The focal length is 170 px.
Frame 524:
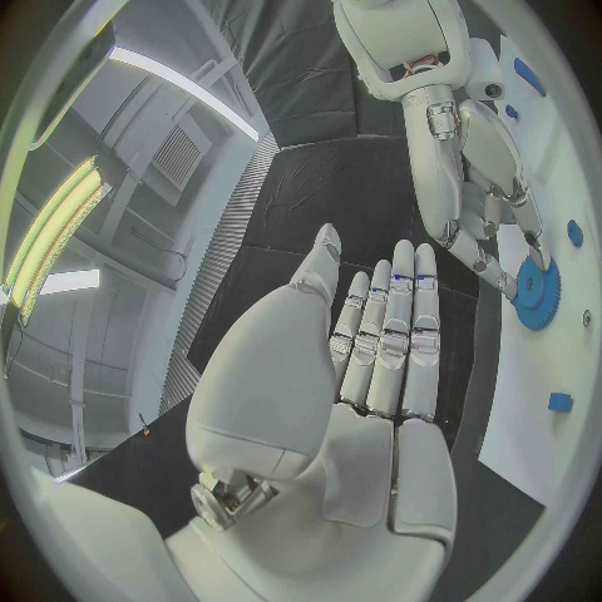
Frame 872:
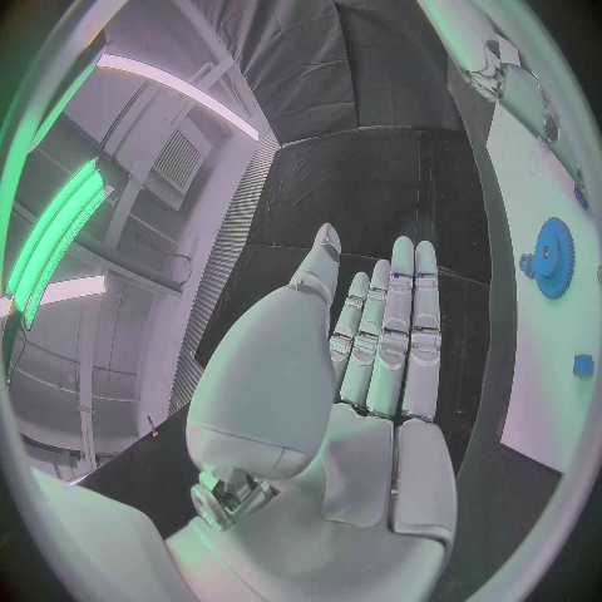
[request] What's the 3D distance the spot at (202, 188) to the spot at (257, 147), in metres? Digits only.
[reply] 0.73
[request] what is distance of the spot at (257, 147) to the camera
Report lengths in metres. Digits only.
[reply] 1.52
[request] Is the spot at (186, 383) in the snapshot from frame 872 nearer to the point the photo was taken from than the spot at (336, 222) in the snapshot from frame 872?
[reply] No
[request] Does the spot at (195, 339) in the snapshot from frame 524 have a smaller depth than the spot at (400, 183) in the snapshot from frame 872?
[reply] No
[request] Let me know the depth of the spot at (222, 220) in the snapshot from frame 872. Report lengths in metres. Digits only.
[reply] 1.45
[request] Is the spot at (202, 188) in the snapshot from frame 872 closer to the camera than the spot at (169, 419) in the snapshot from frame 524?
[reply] No
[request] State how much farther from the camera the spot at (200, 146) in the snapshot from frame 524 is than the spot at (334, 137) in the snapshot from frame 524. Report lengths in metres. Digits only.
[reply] 0.41
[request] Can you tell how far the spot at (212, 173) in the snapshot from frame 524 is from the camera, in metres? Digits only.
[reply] 1.57
